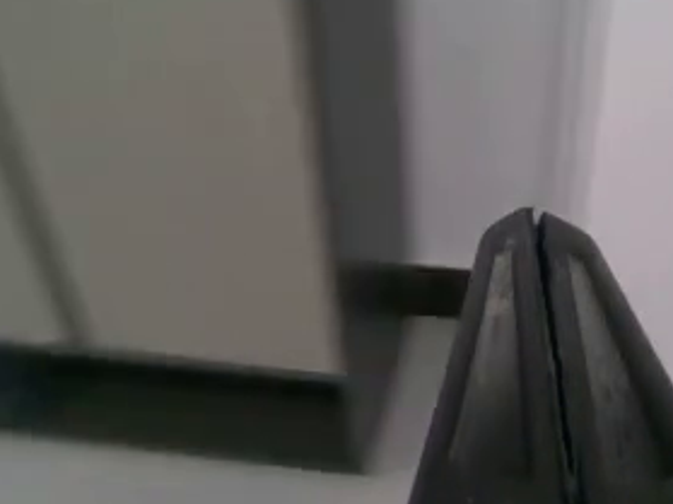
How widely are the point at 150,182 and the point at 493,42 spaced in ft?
1.106

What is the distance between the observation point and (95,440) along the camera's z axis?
0.803 metres

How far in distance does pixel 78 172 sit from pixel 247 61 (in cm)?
17.0

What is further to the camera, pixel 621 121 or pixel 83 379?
pixel 83 379

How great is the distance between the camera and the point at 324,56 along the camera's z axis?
1.719 ft

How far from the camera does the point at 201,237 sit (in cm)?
61.8

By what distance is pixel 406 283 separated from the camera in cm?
85.9

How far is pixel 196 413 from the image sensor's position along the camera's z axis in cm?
79.9

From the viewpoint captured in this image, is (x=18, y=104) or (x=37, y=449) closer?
(x=18, y=104)

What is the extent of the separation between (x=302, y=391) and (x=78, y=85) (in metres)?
0.361

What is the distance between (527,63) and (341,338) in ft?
1.028

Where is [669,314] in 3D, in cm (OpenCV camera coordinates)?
(23.9, 4.5, 53.8)

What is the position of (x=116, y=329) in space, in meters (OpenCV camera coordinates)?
(-0.179, 0.065, 0.701)

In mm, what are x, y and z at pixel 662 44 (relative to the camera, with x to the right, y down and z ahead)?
(188, -121, 435)

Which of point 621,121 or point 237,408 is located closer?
point 621,121

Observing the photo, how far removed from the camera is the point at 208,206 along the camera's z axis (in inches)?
23.59

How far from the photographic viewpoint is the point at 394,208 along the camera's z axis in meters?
0.777

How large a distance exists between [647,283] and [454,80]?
31.5 centimetres

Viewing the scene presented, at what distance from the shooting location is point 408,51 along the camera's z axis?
0.757m

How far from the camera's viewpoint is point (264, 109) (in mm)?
539

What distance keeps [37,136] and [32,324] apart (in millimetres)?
191
